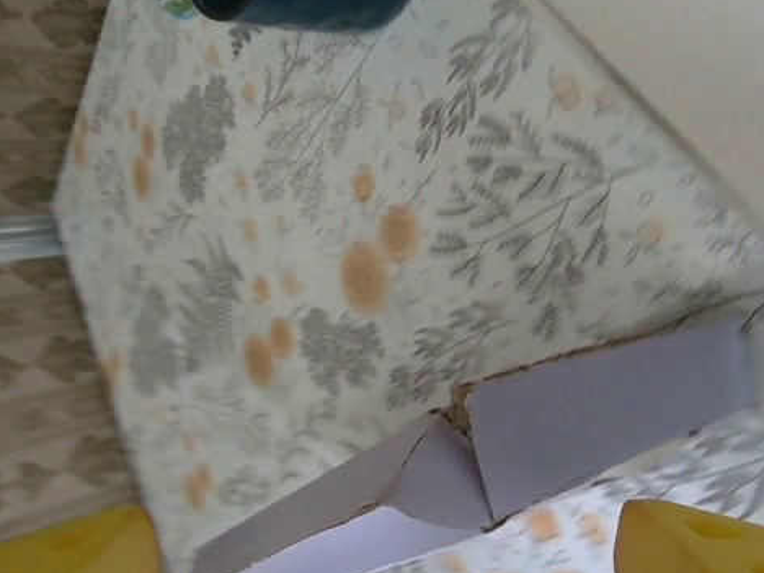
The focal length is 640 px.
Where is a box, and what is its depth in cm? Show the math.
Position in the image: (518, 436)
Edges: (432, 412), (488, 530)
Size in the image = sqrt((488 - 432)^2 + (530 - 412)^2) = 131 px
True size ≈ 2.8 cm
Distance = focal length * true size / size in the image = 640 * 2.8 / 131 = 13.7 cm
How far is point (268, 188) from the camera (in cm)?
43.5
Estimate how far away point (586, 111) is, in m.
0.253
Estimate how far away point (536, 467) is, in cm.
14.7
